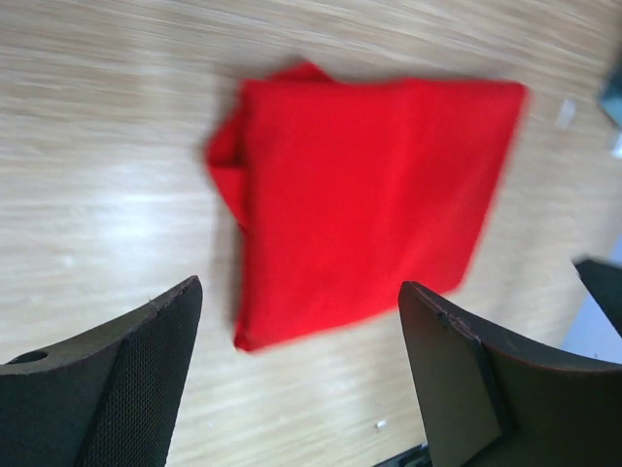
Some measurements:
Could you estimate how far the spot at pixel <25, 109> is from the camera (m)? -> 0.193 meters
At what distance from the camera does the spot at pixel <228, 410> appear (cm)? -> 35.9 centimeters
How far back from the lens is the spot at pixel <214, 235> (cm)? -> 27.6 centimeters
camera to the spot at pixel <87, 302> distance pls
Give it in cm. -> 25.1 centimeters
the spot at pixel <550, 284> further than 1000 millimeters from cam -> nope
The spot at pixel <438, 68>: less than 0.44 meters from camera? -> yep
